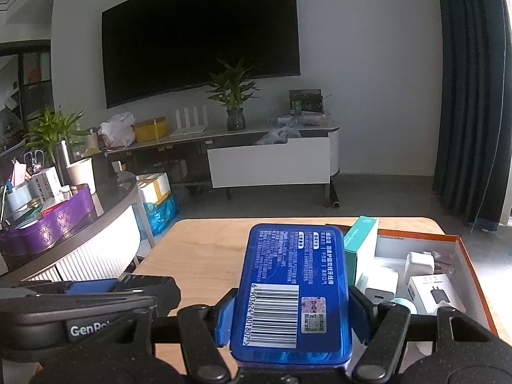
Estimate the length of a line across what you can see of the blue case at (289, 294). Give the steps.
Physical size ≈ 4.9 cm
Edges: (238, 293), (347, 297)
Apparent size = √((347 - 238)² + (297 - 293)²) = 109 px
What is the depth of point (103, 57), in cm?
125.5
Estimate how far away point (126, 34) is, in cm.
119.2
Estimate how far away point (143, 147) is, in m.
1.337
